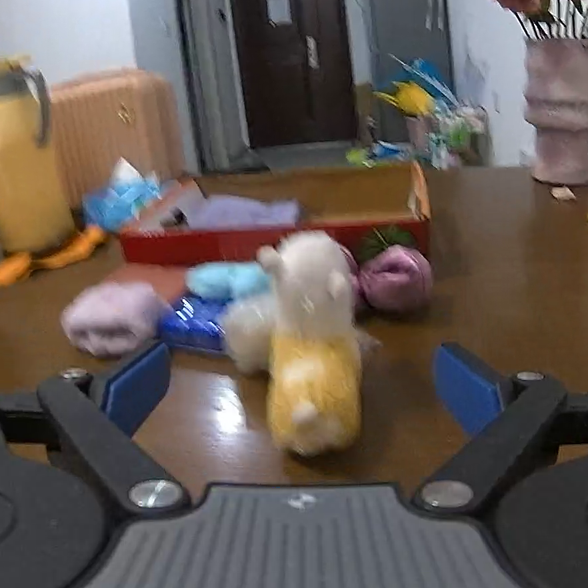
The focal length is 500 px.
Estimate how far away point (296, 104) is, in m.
5.02
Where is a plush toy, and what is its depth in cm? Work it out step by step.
Location: (315, 357)
Opposite edges: (305, 233), (317, 453)
Span in the image = √((317 - 305)² + (453 - 233)²) = 220 px
Physical span ≈ 13.2 cm
Distance from the camera = focal length · physical span / span in the image = 500 · 13.2 / 220 = 30.0 cm
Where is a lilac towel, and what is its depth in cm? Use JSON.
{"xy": [108, 321], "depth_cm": 39.7}
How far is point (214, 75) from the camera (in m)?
4.32
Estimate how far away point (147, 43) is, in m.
3.02
